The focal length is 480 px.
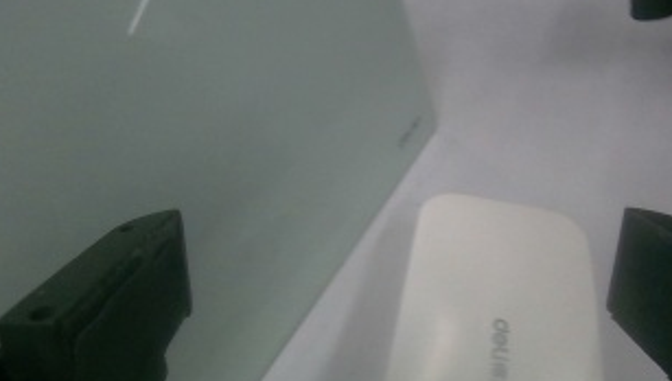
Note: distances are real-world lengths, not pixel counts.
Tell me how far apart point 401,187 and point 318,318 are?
74 millimetres

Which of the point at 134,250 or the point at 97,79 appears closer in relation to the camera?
the point at 134,250

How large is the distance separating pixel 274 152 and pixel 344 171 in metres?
0.04

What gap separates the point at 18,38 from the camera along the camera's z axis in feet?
0.32

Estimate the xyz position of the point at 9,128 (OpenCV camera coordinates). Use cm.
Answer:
(-6.5, -1.2, 9.7)

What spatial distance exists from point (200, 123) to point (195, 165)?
0.45 inches

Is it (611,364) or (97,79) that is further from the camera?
(611,364)

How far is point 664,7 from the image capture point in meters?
0.18

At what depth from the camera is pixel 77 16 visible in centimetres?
10.4

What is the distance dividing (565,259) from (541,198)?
5.0 cm

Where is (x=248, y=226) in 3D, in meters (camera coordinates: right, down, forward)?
(-0.027, 0.011, 0.150)

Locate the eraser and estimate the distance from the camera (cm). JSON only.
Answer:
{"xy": [502, 331], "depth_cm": 14.9}

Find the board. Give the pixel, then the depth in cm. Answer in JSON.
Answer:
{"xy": [110, 101], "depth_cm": 11.2}

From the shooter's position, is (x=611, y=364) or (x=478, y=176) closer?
(x=611, y=364)

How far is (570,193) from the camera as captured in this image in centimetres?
21.2

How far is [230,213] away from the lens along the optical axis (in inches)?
5.66

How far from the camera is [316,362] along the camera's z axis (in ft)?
0.55

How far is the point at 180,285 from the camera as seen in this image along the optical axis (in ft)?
0.26

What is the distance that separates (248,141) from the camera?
0.14 meters
